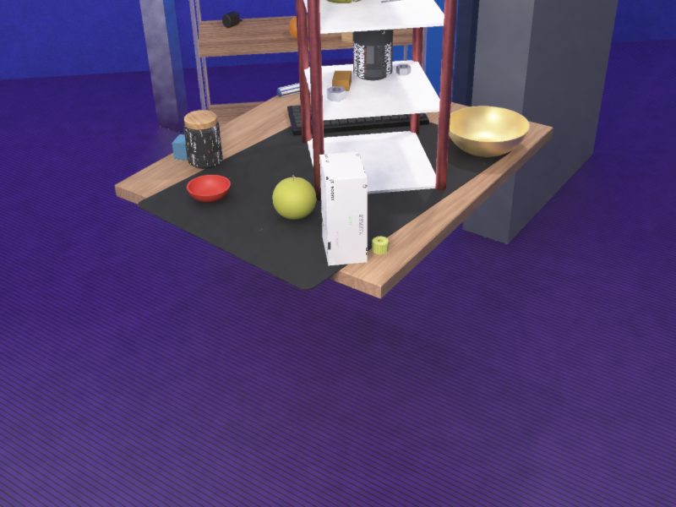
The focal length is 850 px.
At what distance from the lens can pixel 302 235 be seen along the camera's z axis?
4.963 ft

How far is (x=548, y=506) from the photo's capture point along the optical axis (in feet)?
6.190

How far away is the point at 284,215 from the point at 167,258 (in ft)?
4.224

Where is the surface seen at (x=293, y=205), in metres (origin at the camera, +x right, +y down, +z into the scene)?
(-0.079, -0.085, 1.513)

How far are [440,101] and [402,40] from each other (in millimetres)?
1145

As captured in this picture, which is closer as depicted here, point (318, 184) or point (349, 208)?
point (349, 208)

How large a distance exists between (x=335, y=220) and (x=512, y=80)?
4.201 ft

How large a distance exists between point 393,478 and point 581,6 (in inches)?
62.58

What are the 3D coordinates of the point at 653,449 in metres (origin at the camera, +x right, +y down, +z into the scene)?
(0.748, 0.466, 2.019)

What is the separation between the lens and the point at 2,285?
8.621 ft

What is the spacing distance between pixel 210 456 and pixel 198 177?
2.426 ft

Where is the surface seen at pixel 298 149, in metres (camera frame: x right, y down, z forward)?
(-0.083, -0.218, 1.790)

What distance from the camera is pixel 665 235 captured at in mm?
2792

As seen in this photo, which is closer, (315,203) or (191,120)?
(315,203)

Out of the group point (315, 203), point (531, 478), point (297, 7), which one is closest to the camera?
point (315, 203)

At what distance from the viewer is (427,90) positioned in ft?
5.319

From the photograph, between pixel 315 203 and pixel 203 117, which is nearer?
pixel 315 203

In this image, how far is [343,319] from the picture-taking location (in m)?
2.453

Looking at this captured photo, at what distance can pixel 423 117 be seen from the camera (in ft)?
6.158

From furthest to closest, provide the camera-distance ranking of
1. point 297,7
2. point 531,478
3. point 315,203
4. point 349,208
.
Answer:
point 531,478 > point 297,7 > point 315,203 > point 349,208

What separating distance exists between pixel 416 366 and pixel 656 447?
0.625 meters

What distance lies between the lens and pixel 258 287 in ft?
8.502

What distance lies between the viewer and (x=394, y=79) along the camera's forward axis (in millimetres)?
1669
